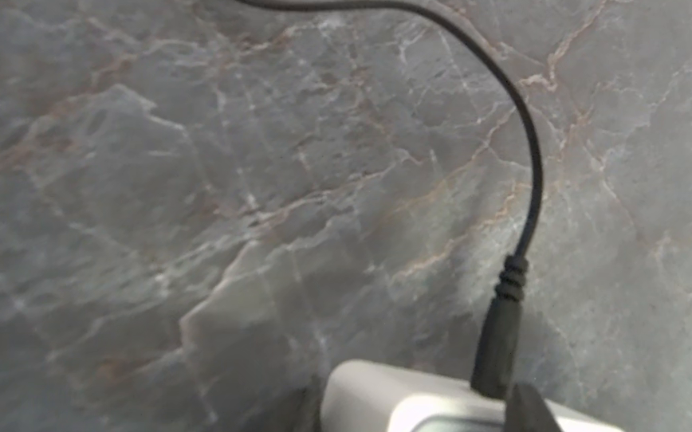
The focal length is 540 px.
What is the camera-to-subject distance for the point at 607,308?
152 millimetres

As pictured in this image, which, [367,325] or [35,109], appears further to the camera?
[367,325]

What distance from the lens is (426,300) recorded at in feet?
0.40

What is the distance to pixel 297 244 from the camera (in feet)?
0.35

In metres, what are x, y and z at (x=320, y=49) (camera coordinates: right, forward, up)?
(-0.005, 0.106, 0.032)

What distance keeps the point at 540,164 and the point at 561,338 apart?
0.140ft

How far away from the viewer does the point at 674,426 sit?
169 mm

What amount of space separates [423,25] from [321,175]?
41 mm

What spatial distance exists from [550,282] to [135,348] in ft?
0.32

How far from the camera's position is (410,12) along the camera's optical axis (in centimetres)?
11.6

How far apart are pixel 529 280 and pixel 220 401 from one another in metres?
0.08

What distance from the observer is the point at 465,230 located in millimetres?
126

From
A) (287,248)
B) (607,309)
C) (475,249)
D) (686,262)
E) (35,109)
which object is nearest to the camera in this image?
(35,109)

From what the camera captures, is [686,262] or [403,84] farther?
[686,262]

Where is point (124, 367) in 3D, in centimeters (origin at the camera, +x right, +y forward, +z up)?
(-3.4, 9.4, -2.1)

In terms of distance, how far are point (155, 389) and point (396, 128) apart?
63mm

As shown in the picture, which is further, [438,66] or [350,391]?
[438,66]

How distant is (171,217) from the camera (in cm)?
9.6

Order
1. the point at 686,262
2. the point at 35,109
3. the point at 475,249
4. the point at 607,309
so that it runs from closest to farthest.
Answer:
the point at 35,109
the point at 475,249
the point at 607,309
the point at 686,262

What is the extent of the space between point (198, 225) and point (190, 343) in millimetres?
18

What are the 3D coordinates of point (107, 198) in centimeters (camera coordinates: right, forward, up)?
(-3.7, 9.1, 0.3)

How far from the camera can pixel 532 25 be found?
0.14 metres

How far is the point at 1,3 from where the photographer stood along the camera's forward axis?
8.2 centimetres
